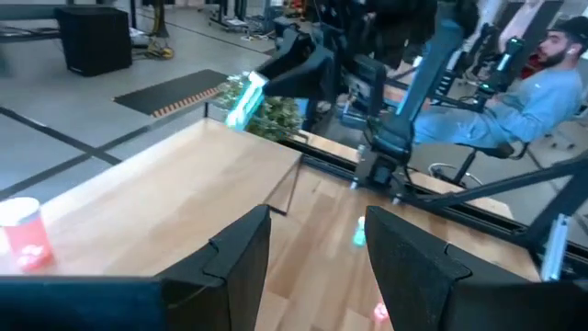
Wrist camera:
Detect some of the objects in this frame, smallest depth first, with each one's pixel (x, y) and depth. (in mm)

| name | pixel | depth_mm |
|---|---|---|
| red plastic cup | [20, 218] | 228 |
| green potted plant | [277, 117] | 621 |
| black floor mat | [162, 99] | 2825 |
| black box | [96, 40] | 2830 |

